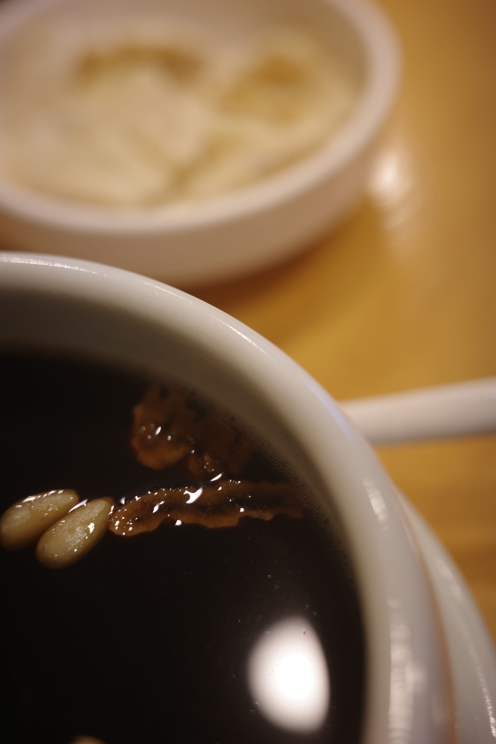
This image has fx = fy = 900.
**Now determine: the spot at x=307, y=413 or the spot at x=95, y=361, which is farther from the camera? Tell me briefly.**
The spot at x=95, y=361 is the farther one.

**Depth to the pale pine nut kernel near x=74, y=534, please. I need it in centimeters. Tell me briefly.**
Close to 12.5cm.

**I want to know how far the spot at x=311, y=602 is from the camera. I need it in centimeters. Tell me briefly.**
About 11.8cm.

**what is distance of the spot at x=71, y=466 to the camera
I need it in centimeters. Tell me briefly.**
13.3cm.

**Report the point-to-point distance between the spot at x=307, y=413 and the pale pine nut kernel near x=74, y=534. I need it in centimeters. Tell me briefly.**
roughly 3.9cm

